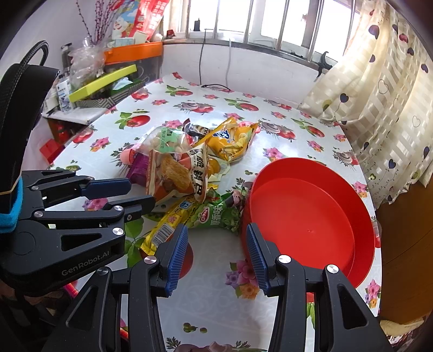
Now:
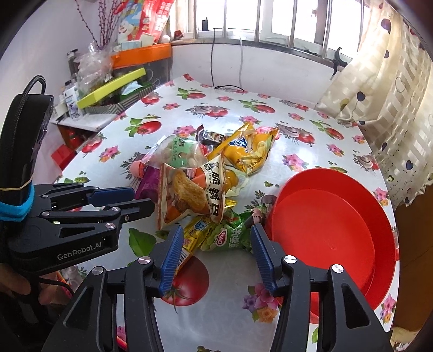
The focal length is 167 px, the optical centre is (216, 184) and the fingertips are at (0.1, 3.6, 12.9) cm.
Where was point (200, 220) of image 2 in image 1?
[185, 200]
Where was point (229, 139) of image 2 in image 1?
[213, 131]
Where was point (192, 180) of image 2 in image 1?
[178, 162]
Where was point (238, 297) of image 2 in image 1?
[220, 273]
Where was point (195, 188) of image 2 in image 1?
[181, 169]
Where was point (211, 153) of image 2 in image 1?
[196, 143]
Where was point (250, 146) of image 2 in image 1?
[232, 137]
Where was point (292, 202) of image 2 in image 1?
[272, 188]
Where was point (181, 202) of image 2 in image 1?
[168, 181]
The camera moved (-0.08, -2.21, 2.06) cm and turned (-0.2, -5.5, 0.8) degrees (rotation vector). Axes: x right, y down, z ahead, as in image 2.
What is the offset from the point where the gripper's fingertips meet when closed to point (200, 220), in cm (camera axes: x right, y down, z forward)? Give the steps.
In image 1: (185, 200)
Lens distortion: small
Corrected for the turn = (185, 200) rotated by (0.2, 5.5, -0.8) degrees = (202, 200)
Parallax in y = 200 − 220 = -20 px
Pixels from centre = 200 − 184 = 16 px
Depth = (focal length × move down − pixels from centre × move ahead) ÷ parallax = (167 × (-2.21) − 16 × 2.06) ÷ (-20) = (-369.07 − 32.96) ÷ (-20) = -402.03 ÷ (-20) = 20.1 cm
Right of the camera ≈ -1.9 cm
Down from the camera ≈ 4.5 cm
Offset = (right, down, depth) − fingertips = (-1.9, 4.5, 20.1) − (0.1, 3.6, 12.9) = (-2.0, 0.9, 7.2) cm
Between the fingers? no
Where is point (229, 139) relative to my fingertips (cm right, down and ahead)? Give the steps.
In image 1: (213, 131)
Lens distortion: small
Corrected for the turn = (213, 131) rotated by (0.2, 5.5, -0.8) degrees = (228, 130)
Parallax in y = 130 − 139 = -9 px, too small to triangulate
Depth by eye ≈ 29.4 cm
Right of the camera ≈ 2.3 cm
Down from the camera ≈ -8.2 cm
Offset = (right, down, depth) − fingertips = (2.3, -8.2, 29.4) − (0.1, 3.6, 12.9) = (2.2, -11.8, 16.5) cm
Between the fingers? no
